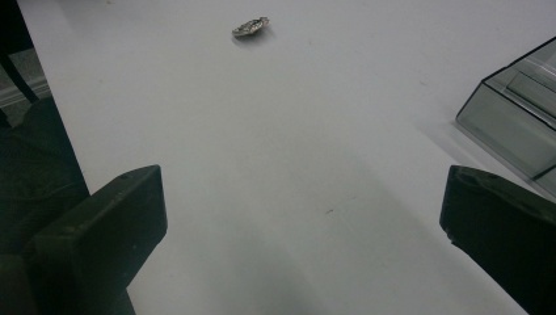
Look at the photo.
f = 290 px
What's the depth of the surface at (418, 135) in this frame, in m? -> Approximately 0.212 m
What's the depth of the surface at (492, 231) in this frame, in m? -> Approximately 0.073 m
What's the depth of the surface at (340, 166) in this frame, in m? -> Approximately 0.198 m
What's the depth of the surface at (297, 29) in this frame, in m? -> Approximately 0.287 m
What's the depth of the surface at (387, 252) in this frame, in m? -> Approximately 0.165 m
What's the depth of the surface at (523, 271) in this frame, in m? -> Approximately 0.067 m
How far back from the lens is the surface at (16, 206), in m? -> Approximately 0.215 m
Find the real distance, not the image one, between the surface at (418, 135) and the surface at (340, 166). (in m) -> Approximately 0.067 m
